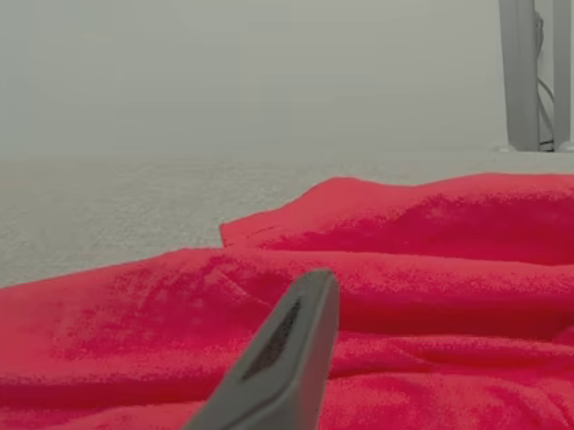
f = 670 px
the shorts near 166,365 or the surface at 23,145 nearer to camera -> The shorts near 166,365
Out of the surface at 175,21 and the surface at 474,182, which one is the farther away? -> The surface at 175,21
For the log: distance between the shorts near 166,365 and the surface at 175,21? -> 0.612 meters
